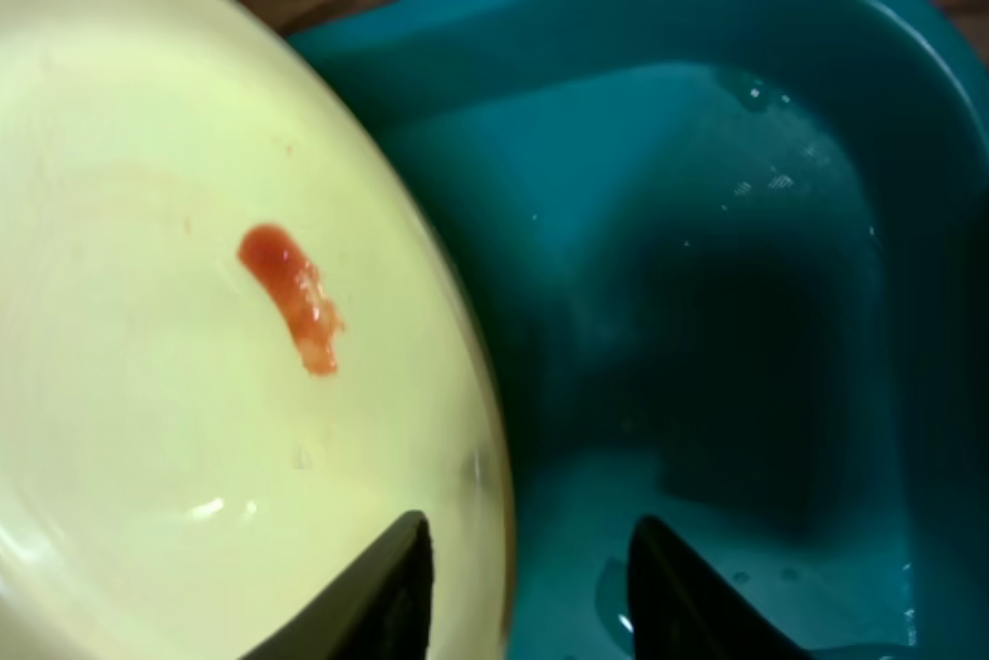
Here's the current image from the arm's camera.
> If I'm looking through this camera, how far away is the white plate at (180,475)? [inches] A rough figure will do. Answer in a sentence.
That's 5 inches.
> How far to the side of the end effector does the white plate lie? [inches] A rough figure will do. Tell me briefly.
Close to 3 inches left.
